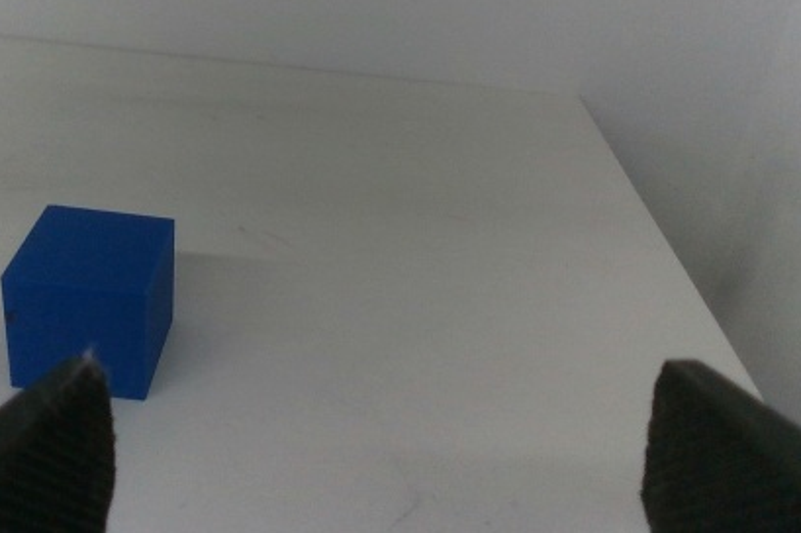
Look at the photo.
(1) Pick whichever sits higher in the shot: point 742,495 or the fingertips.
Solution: The fingertips.
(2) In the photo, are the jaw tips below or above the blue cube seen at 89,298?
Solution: Below.
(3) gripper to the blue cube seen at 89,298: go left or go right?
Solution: Left.
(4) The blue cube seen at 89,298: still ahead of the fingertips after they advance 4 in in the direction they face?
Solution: Yes.
